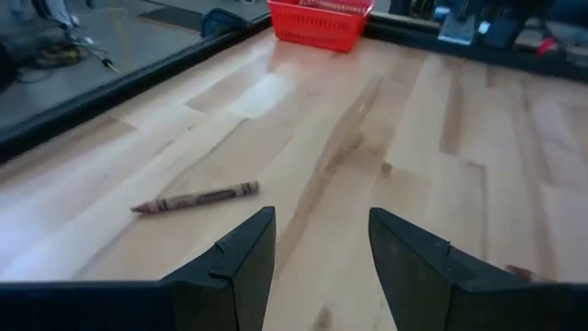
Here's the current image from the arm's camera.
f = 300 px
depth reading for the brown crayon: 22.0 centimetres
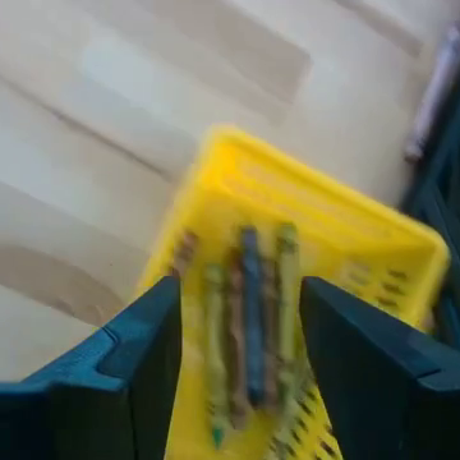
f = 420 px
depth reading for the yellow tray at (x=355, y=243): 20.8 centimetres
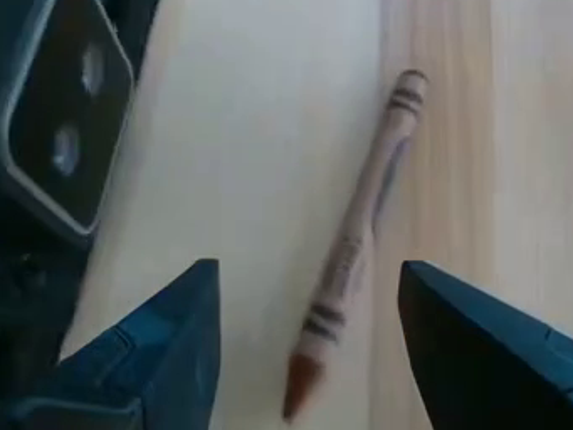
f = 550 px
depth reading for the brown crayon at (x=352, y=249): 12.4 centimetres
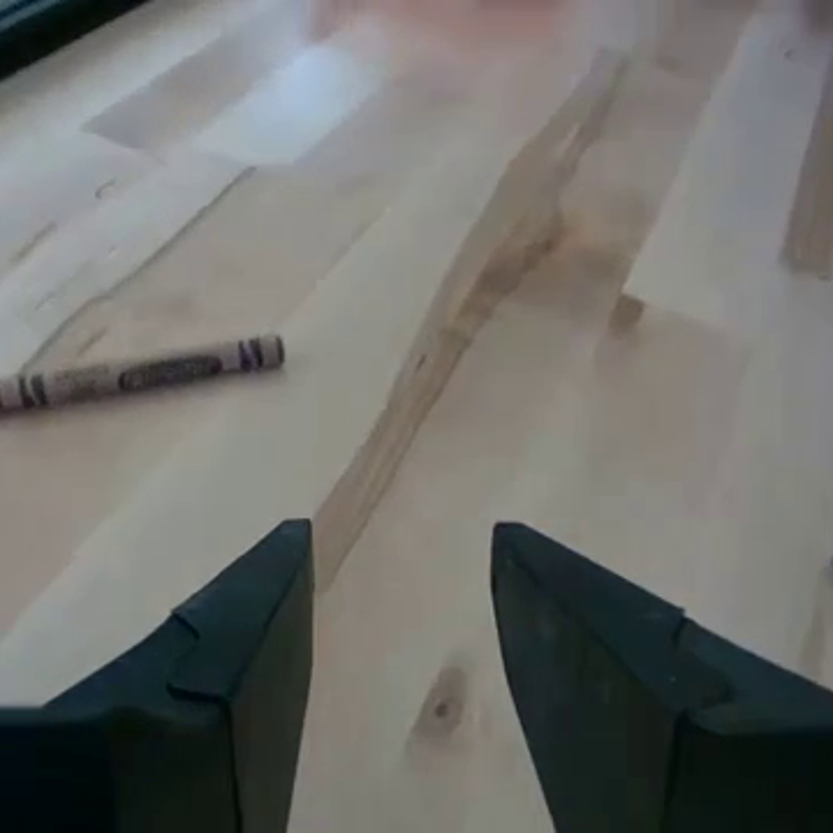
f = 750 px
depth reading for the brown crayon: 21.2 centimetres
